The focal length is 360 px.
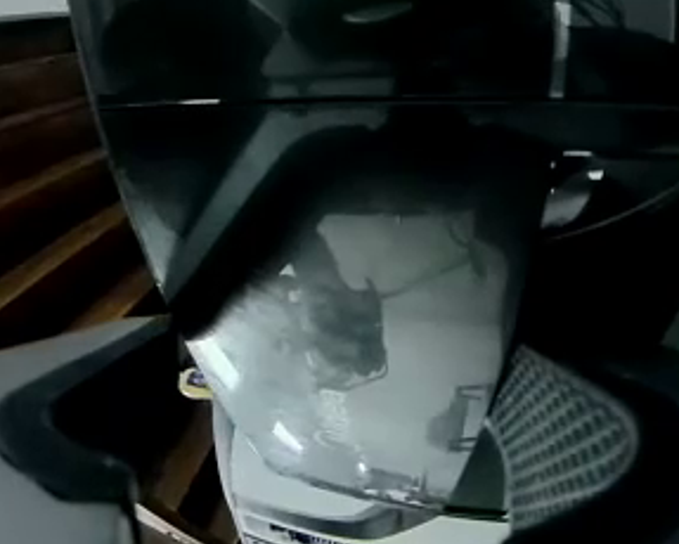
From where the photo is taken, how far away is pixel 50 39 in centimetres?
121.9

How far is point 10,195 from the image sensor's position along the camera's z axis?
991 millimetres

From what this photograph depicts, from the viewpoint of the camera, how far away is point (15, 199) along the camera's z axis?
3.217 ft

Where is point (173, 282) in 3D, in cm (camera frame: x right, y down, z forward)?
(-4.1, 0.4, 8.7)

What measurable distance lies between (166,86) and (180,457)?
153.6 cm

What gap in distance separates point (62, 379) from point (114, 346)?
15 millimetres

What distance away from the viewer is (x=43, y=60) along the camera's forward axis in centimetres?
111.7

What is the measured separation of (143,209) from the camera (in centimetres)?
7.3

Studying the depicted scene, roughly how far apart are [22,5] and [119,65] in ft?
6.04

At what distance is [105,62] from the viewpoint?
5.1 cm

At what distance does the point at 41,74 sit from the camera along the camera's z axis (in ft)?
3.71

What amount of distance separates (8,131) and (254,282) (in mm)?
1596

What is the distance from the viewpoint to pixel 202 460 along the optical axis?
4.227 feet

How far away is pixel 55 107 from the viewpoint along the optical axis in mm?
1194

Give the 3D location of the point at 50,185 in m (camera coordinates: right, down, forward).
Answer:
(-1.086, -0.250, 1.104)

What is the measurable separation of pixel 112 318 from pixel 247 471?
0.99m

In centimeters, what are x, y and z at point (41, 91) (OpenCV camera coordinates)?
(-134.9, -70.2, 116.3)

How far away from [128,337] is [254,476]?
0.49 metres
